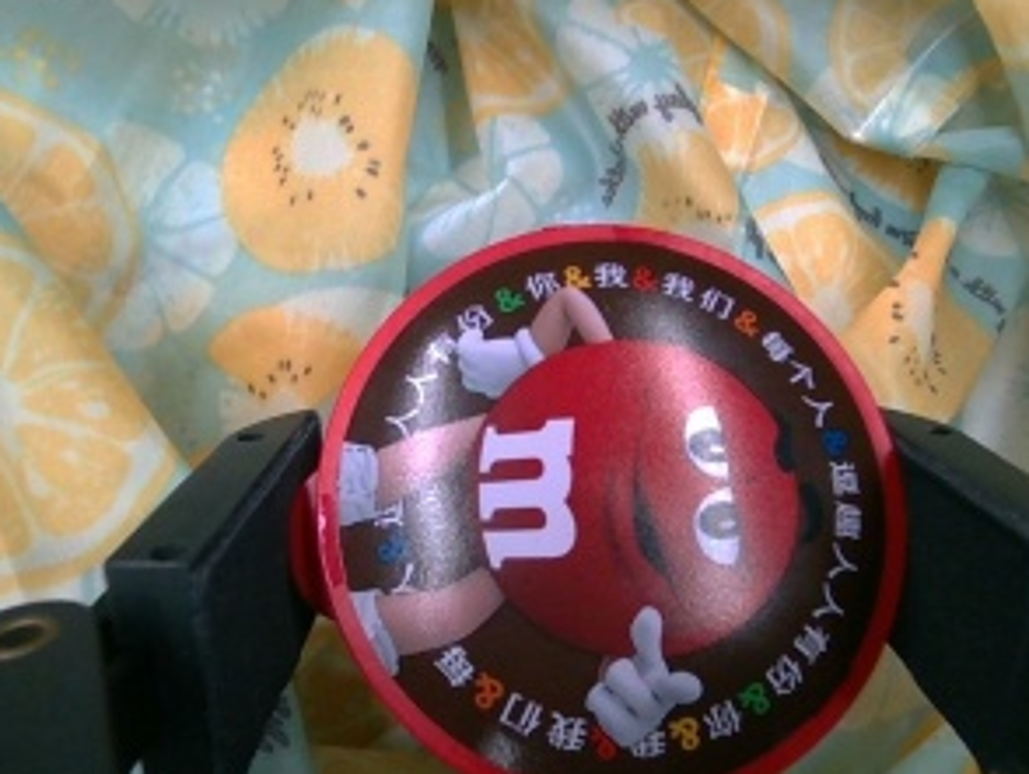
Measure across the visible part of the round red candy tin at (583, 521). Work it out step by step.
Physical size: about 6.3 cm
Edges: (320, 521), (901, 521)
Size in pixels = 901 - 320 = 581 px
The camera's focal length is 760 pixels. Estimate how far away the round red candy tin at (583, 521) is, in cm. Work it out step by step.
Distance from the camera = focal length * physical size / size in pixels = 760 * 6.3 / 581 = 8.2 cm
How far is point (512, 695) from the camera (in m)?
0.078
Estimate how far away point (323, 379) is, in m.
0.139
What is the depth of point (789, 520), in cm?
8.3
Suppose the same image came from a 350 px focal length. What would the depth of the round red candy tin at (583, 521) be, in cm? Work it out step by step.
Distance from the camera = focal length * physical size / size in pixels = 350 * 6.3 / 581 = 3.8 cm
